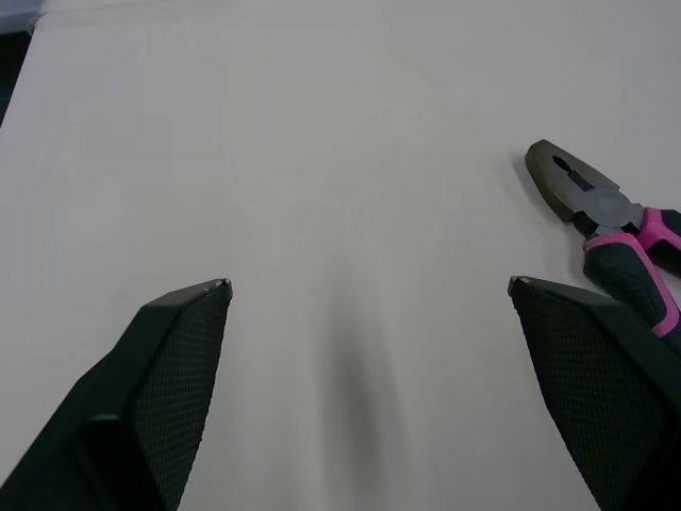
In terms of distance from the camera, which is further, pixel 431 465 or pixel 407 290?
pixel 407 290

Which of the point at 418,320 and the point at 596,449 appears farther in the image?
the point at 418,320

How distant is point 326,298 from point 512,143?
0.14 meters

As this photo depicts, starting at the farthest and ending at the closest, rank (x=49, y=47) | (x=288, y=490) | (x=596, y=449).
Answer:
(x=49, y=47), (x=288, y=490), (x=596, y=449)

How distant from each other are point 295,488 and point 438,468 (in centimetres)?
5.3

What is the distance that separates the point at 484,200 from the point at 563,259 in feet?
0.15

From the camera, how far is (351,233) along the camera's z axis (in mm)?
197

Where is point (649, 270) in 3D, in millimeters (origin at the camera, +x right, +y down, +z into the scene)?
(125, 4, 164)

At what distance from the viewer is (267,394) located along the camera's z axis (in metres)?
0.17

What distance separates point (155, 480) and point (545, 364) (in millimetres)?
75

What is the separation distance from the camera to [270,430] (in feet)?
0.52

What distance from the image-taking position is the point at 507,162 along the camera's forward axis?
8.64 inches

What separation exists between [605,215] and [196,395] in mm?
183

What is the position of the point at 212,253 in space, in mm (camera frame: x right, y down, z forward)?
(-59, -3, 195)

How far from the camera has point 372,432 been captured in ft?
0.53

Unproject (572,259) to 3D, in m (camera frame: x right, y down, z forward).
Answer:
(0.109, 0.000, 0.191)

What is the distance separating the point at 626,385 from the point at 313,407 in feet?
0.40

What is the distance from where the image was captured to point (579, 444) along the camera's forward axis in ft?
0.24

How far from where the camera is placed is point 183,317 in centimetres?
7.2

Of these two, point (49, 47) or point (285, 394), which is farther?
point (49, 47)

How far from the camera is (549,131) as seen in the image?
0.23 m

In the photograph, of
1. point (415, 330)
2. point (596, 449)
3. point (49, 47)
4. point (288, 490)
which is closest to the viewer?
point (596, 449)

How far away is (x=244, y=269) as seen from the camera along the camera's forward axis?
0.19m
